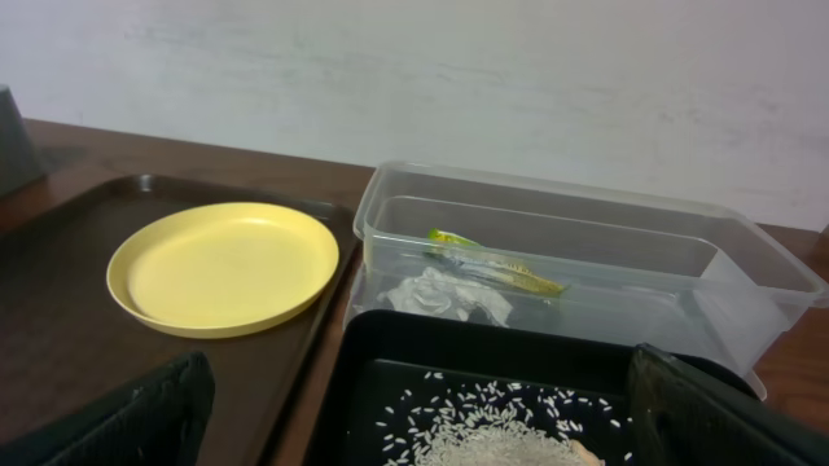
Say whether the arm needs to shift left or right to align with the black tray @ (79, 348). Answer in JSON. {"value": "left"}
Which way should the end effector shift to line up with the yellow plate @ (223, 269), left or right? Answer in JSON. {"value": "left"}
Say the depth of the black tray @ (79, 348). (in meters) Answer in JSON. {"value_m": 0.290}
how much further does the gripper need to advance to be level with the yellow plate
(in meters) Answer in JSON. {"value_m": 0.254}
